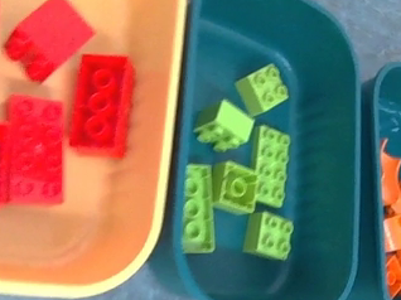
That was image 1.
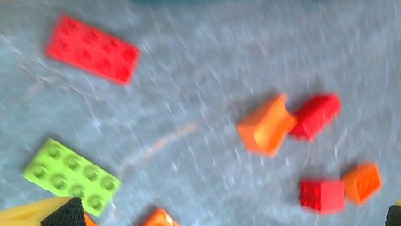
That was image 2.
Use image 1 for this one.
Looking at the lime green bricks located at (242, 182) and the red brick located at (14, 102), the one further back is the lime green bricks.
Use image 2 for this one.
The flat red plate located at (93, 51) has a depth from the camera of 267 millimetres.
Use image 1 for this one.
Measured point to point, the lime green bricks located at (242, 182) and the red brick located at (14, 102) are 169 millimetres apart.
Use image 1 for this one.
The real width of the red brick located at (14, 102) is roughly 33 millimetres.
